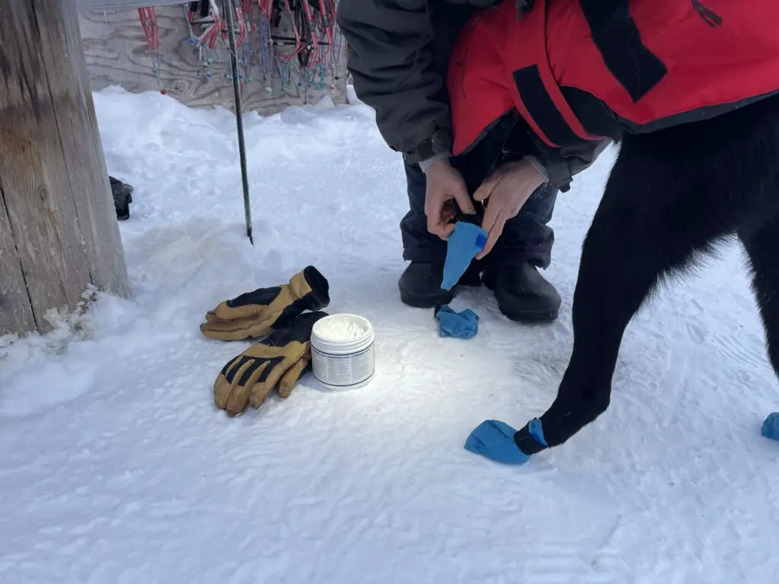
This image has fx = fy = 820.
The true width of the white plastic jar at (343, 351) is 10 cm.
The true width of the black winter boot at (523, 293) is 10 cm.
Along the camera's viewing axis, the white plastic jar at (343, 351) is 128 cm out.
